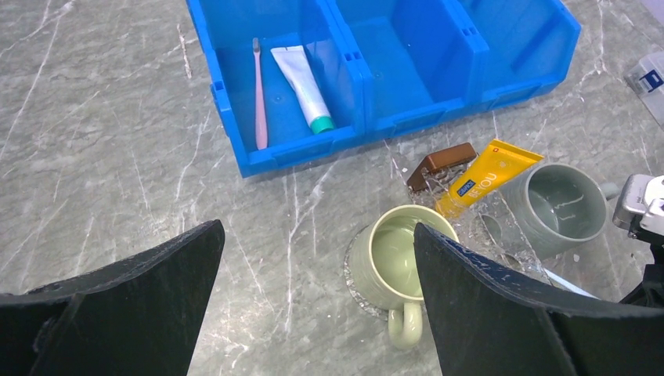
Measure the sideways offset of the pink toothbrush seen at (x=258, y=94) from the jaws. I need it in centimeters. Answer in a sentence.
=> Relative to the jaws, the side-to-side position of the pink toothbrush seen at (x=258, y=94) is 9.7 cm to the left.
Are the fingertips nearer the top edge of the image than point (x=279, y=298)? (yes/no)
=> Yes.
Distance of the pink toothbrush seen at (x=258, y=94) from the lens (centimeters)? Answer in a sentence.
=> The camera sees the pink toothbrush seen at (x=258, y=94) at a depth of 46.1 cm.
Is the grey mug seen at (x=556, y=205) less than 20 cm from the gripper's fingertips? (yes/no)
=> no
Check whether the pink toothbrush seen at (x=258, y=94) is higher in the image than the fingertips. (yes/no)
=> Yes.
